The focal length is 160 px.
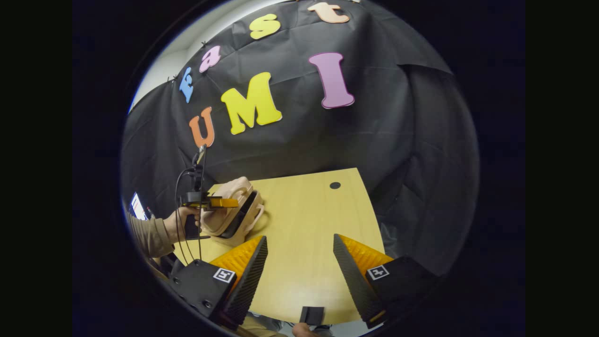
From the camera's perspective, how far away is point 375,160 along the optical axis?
2.602 feet

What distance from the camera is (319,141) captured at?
785 millimetres

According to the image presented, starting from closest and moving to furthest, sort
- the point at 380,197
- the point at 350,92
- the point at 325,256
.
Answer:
the point at 325,256, the point at 350,92, the point at 380,197

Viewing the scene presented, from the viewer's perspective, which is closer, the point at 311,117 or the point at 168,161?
the point at 311,117

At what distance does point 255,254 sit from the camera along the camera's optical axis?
106mm

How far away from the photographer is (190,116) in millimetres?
832

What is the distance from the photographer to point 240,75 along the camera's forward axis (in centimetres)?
64.5

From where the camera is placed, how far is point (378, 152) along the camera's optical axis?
0.765 meters

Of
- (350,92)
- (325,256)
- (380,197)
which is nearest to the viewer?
(325,256)

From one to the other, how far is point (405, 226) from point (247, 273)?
1.181m

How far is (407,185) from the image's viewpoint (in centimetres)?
84.6

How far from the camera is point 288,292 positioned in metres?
0.305

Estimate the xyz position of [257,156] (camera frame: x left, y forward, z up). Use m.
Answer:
(0.241, 0.883, 0.081)

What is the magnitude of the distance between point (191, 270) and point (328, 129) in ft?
2.551

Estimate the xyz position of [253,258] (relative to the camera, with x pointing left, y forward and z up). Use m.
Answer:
(0.037, 0.099, -0.080)

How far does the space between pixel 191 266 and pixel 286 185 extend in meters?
0.782

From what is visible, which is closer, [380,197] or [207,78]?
[207,78]

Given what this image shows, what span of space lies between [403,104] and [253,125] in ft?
2.663

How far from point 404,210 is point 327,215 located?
2.308ft

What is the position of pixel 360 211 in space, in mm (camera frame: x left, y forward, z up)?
(-239, 550, -183)

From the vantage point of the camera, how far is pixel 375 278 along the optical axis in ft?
0.197

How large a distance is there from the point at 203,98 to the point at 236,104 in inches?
11.11

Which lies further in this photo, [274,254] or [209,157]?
[209,157]
